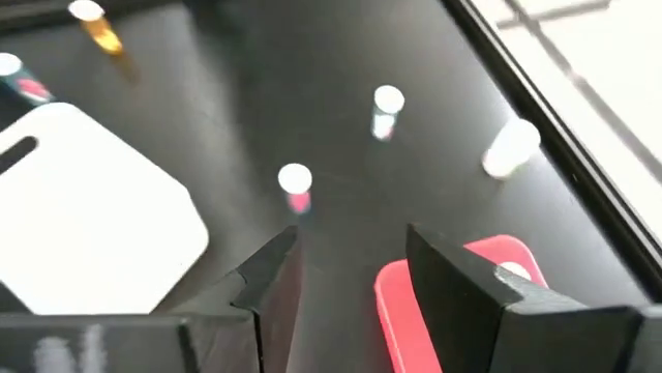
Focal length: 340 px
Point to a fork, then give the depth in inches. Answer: Fork not found.
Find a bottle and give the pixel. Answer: (295,178)
